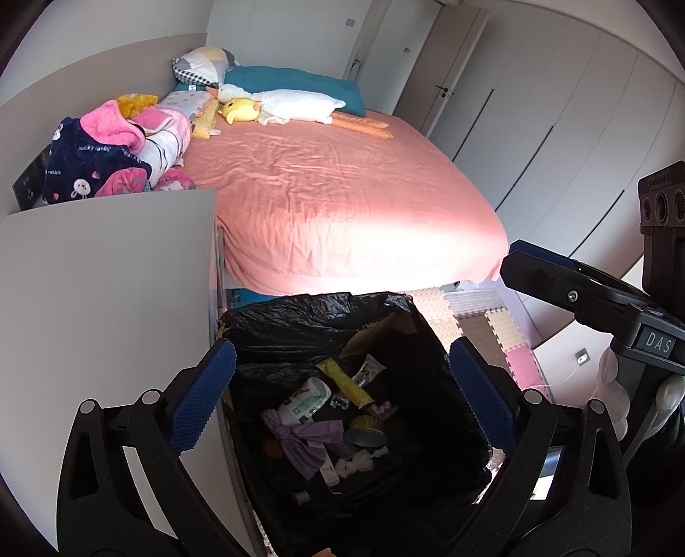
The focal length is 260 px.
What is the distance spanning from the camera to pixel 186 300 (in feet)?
0.782

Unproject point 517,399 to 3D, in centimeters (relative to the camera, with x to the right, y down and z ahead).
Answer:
(5.6, 4.1, 6.4)

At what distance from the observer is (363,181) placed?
1099 millimetres

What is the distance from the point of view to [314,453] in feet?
1.288

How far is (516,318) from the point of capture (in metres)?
1.620

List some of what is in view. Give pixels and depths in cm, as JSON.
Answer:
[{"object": "black-lined trash bin", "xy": [325, 317], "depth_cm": 41.4}, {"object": "patterned cushion", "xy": [201, 69], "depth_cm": 108.7}, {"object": "yellow tube", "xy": [344, 383], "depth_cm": 49.2}, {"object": "purple rag", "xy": [306, 436], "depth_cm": 40.3}, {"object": "pink bed", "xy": [334, 205], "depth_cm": 92.5}]

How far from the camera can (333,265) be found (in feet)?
3.315

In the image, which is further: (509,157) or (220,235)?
(509,157)

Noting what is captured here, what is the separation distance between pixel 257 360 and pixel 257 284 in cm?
56.4

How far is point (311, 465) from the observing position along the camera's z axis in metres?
0.382

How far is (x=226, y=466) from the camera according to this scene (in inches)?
6.17

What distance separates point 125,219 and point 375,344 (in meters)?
0.520

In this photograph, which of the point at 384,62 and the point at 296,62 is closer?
the point at 296,62

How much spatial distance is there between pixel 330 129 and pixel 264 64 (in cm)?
162.5

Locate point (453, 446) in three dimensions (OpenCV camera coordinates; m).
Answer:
(0.196, 0.310, 0.368)

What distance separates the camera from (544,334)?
156.7 cm

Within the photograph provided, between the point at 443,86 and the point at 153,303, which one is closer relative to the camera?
the point at 153,303

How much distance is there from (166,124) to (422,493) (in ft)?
3.774
